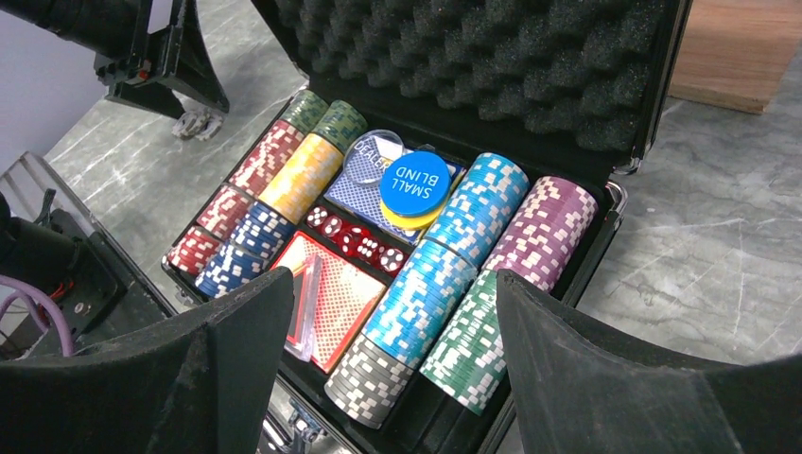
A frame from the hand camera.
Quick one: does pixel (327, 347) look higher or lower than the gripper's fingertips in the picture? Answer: Lower
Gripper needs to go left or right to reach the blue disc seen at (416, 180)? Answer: Right
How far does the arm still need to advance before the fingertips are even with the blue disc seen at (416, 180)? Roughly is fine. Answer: 12cm
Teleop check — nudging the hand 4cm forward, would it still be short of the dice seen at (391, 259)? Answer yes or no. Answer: Yes
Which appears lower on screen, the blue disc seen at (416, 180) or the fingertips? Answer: The fingertips
